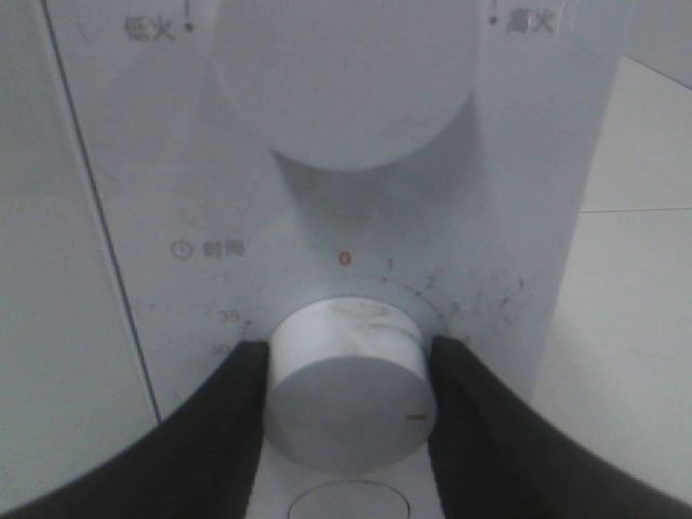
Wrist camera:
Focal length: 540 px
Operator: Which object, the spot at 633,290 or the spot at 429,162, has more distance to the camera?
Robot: the spot at 633,290
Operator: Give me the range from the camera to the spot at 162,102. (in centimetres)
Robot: ~9.2 cm
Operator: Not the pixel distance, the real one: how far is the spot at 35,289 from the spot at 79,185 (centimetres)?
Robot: ~2.8 cm
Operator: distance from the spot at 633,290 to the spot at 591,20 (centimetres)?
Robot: ~28.0 cm
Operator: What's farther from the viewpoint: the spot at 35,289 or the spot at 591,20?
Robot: the spot at 35,289
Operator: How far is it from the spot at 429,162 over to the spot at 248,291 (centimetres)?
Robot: ~4.6 cm
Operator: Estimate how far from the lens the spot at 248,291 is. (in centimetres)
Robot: ~11.3 cm
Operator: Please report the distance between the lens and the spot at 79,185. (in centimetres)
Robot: ~10.0 cm
